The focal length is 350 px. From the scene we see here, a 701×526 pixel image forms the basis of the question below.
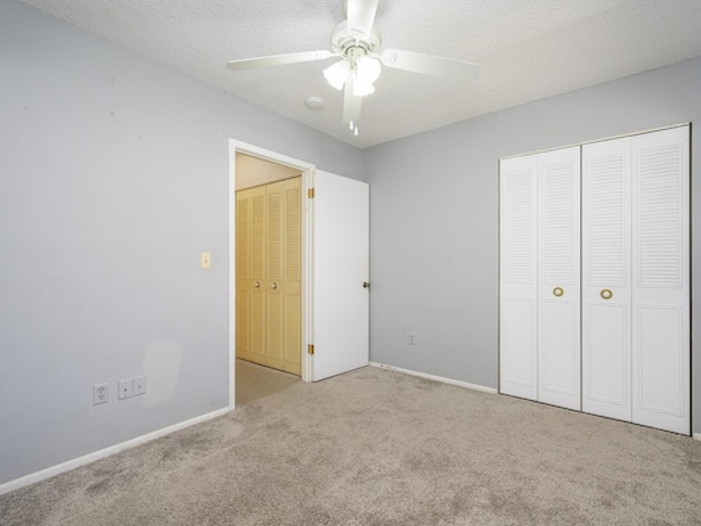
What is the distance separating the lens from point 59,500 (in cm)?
177

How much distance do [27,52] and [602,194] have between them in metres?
3.66

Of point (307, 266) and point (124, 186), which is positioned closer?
point (124, 186)

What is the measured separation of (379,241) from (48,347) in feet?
9.33

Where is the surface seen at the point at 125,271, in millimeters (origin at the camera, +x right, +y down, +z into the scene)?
(-1383, 53, 2254)

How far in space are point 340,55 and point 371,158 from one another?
7.37 feet

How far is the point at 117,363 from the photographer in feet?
7.28

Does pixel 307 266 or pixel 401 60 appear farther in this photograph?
pixel 307 266

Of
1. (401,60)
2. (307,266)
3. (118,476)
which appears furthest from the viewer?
(307,266)

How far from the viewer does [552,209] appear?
2.74 m

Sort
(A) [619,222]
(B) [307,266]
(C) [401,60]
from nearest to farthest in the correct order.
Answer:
(C) [401,60]
(A) [619,222]
(B) [307,266]

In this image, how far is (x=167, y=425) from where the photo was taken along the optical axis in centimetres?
245

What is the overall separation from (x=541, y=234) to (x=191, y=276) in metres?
2.73

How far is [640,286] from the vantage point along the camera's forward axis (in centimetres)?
235

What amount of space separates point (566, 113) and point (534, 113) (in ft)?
0.79

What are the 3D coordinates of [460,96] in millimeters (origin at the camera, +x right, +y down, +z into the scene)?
(891, -1346, 2790)

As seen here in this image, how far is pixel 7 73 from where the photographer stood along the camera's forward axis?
188cm

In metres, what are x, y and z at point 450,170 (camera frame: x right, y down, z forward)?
(0.98, -0.89, 3.35)

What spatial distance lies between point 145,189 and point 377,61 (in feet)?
5.45

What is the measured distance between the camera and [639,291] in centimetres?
236

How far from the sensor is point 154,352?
239 centimetres

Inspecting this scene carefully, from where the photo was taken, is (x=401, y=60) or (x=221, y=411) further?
(x=221, y=411)

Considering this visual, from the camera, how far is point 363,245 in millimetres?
3943
